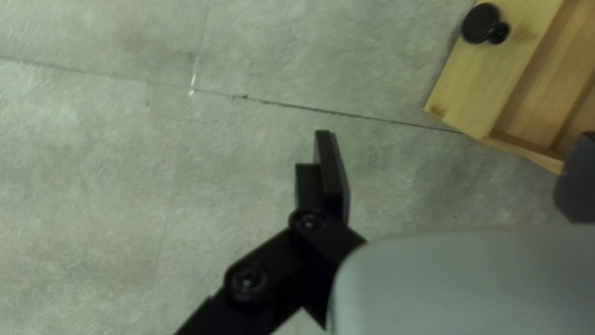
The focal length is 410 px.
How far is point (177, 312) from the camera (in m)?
0.367
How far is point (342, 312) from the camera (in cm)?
7.1
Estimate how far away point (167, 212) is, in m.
0.323
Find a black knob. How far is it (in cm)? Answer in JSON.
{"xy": [482, 28], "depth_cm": 29.7}
